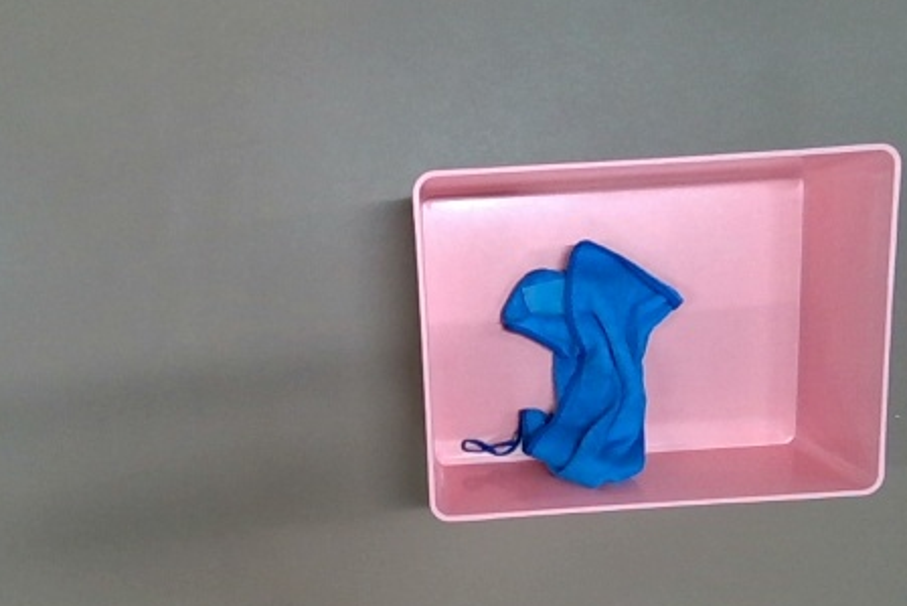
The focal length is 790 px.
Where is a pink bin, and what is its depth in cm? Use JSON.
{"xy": [772, 242], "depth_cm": 61.1}
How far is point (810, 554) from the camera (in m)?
0.66
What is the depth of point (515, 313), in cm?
61.0
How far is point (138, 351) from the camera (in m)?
0.63
